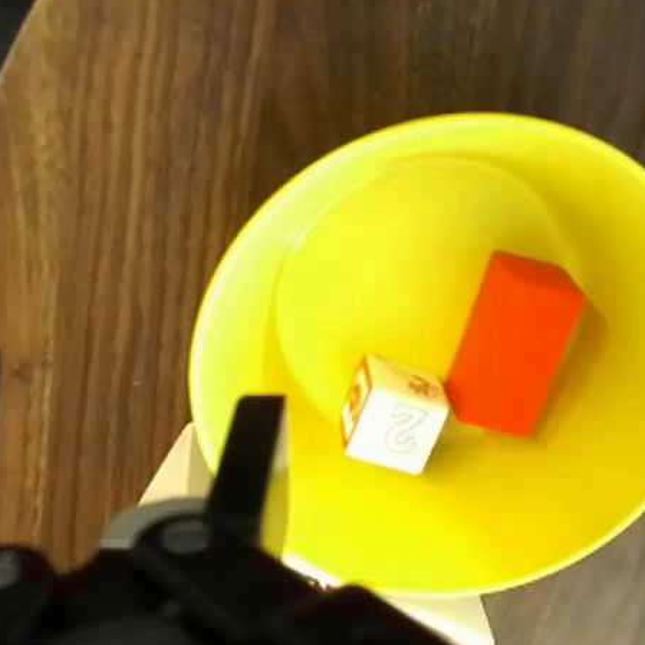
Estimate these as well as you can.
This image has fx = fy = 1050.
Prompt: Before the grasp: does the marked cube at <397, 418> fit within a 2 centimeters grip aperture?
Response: no

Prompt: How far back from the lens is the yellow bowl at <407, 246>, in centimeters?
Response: 39.1

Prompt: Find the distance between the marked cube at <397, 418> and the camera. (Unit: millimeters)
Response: 384

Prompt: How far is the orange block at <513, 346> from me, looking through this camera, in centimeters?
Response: 37.8

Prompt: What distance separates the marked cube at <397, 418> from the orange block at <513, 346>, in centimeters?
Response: 5.0

